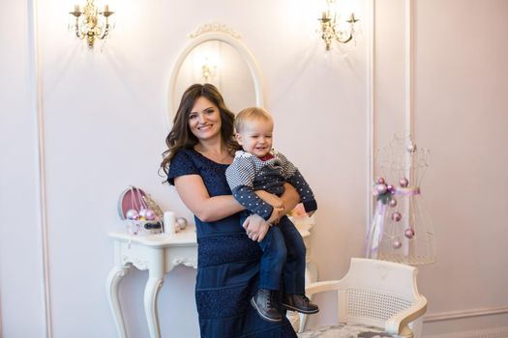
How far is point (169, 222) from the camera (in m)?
3.143
